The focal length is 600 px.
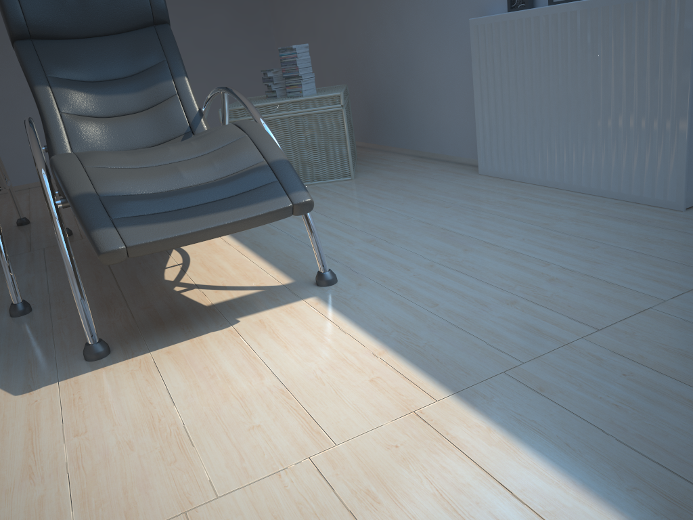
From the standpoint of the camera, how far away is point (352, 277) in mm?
2095

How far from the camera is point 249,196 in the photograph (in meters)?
1.79

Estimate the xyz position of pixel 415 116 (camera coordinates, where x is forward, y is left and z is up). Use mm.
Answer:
(3903, -451, 935)

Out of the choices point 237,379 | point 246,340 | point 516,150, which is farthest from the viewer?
point 516,150

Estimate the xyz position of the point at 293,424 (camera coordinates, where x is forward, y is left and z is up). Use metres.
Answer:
(1.31, 0.12, -0.36)

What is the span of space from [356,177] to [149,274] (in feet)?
5.27

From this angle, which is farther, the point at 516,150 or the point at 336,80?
the point at 336,80

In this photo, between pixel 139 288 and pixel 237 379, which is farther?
pixel 139 288

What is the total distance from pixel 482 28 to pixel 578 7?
23.8 inches

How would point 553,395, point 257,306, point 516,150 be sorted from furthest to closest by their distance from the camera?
point 516,150 > point 257,306 > point 553,395

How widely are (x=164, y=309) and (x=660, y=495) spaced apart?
1572 mm

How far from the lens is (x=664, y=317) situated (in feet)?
5.03

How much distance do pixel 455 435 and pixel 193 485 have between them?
522mm

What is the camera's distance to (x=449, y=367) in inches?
56.8

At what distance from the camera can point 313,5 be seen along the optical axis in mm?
4774

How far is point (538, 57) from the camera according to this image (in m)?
2.69

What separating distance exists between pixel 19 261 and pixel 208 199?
5.32 feet

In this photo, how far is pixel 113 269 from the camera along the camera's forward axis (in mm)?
2556

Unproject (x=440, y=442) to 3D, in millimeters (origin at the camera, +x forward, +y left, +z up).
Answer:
(1186, -187, -361)

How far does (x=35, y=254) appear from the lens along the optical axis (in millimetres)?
2964

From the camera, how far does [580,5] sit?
2.42 metres

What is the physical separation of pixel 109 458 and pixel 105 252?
0.53 m

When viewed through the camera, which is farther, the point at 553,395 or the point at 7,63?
the point at 7,63
